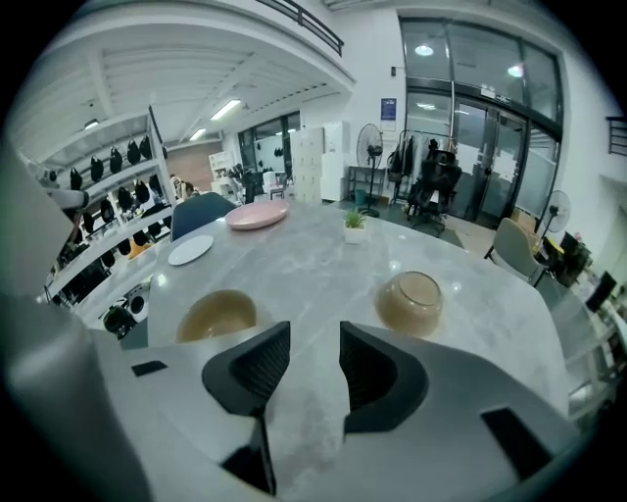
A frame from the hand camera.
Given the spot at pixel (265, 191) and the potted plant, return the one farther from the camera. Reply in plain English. Farther: the spot at pixel (265, 191)
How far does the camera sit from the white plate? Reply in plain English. 15.2 inches or so.
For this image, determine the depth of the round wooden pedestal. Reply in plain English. I don't see any round wooden pedestal in this image.
